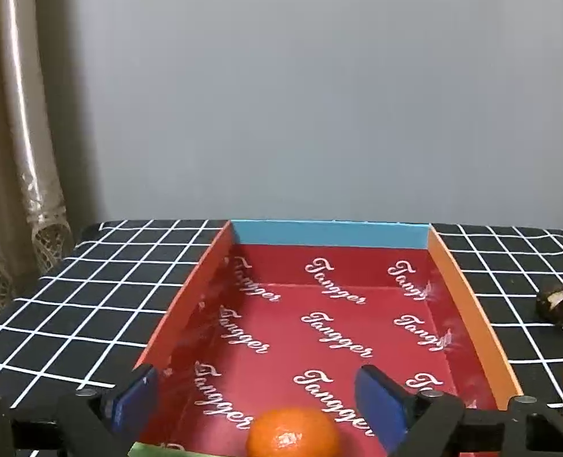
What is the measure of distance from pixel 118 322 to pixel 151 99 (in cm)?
34.1

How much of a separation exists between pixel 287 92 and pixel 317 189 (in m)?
0.13

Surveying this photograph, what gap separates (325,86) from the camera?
1.636 ft

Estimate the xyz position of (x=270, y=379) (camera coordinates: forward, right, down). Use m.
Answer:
(0.242, -0.006, 0.090)

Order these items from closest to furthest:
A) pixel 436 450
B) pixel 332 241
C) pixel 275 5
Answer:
pixel 436 450, pixel 332 241, pixel 275 5

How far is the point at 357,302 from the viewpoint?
325 millimetres

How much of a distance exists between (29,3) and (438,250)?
0.58m

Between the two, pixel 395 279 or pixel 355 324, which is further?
pixel 395 279

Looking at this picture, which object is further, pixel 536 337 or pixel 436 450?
pixel 536 337

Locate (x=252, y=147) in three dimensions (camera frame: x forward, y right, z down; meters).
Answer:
(0.538, -0.037, -0.103)

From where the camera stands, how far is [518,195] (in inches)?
19.57

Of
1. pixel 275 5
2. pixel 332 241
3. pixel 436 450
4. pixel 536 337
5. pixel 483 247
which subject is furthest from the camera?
pixel 275 5

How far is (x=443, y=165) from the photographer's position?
19.84 inches

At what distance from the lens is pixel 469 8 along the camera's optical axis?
434 mm

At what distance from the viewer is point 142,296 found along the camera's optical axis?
1.137 ft

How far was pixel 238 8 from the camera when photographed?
481 mm

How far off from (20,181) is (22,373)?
1.215ft

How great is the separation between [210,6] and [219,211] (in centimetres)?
27.7

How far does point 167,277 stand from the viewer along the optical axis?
1.247 feet

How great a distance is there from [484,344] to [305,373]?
108 millimetres

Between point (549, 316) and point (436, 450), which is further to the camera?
point (549, 316)

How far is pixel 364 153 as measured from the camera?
517 millimetres

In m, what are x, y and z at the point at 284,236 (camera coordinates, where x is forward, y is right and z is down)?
(0.341, 0.003, 0.006)
